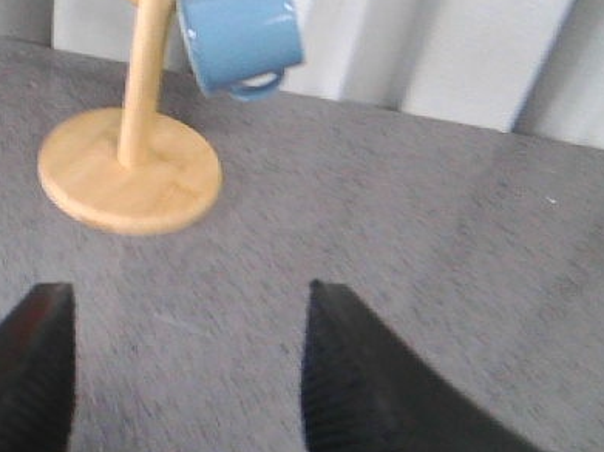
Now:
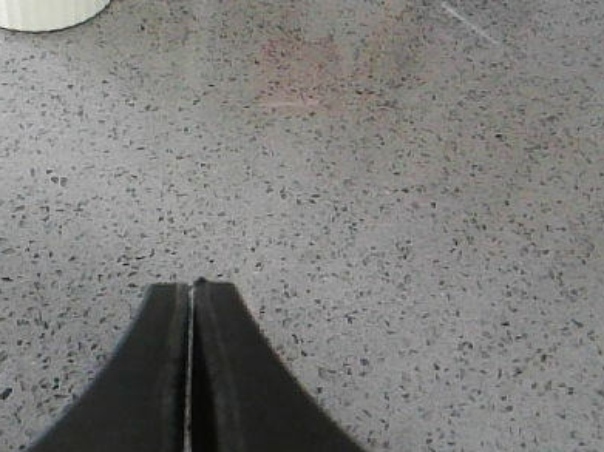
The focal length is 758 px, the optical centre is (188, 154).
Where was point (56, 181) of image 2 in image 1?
out of view
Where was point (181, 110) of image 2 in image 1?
out of view
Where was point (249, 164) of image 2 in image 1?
out of view
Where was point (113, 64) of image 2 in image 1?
out of view
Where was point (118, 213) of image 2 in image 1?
out of view
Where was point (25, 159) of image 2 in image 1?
out of view
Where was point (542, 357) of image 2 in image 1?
out of view
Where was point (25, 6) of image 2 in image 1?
out of view
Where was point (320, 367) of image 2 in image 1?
out of view
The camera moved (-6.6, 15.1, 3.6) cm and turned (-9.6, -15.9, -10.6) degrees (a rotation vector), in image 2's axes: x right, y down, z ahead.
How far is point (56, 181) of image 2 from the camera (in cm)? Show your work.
In image 1: out of view, so can't triangulate
Estimated depth ≈ 27.9 cm
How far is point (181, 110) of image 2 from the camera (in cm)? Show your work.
In image 1: out of view, so can't triangulate
Estimated depth ≈ 31.0 cm
